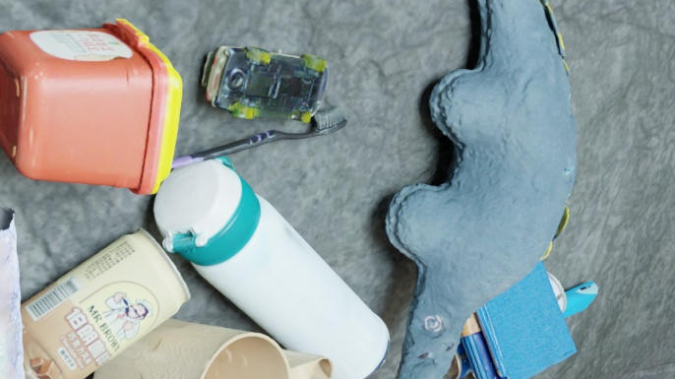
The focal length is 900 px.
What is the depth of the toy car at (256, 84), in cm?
56.0
